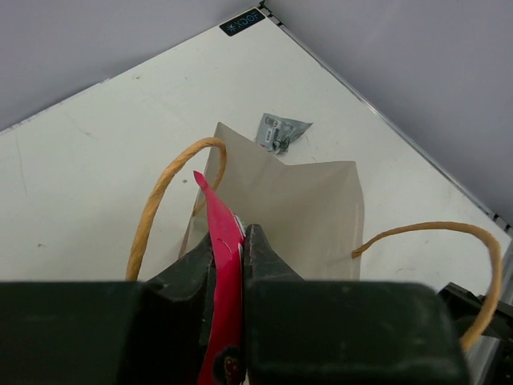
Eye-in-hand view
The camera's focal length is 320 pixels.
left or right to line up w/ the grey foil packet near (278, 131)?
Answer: right
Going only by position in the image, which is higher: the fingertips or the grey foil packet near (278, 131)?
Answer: the grey foil packet near (278, 131)
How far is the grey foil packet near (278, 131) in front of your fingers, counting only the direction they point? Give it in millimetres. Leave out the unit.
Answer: 352
